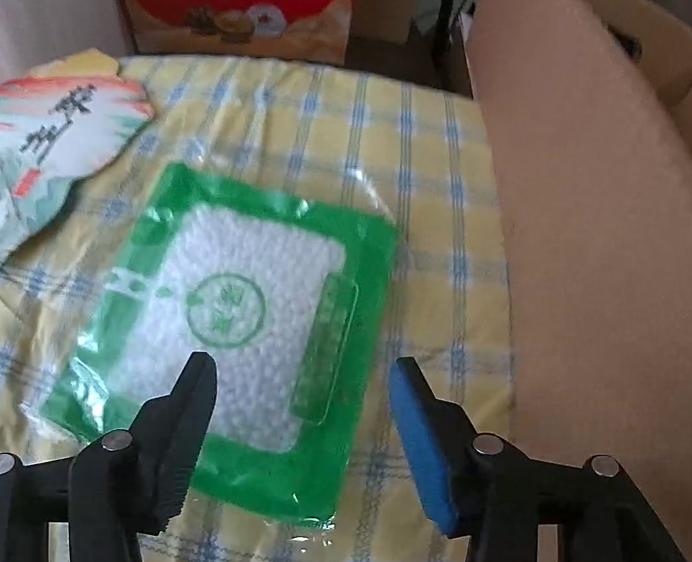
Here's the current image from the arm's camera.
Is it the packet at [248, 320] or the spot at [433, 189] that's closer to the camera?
The packet at [248, 320]

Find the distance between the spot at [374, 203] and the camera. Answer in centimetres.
20.6 centimetres

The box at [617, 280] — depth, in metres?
0.112 metres

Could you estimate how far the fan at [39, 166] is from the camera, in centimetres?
18.4 centimetres

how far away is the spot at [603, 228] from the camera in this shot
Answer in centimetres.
12.2 centimetres

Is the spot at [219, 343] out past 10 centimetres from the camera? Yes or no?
Yes

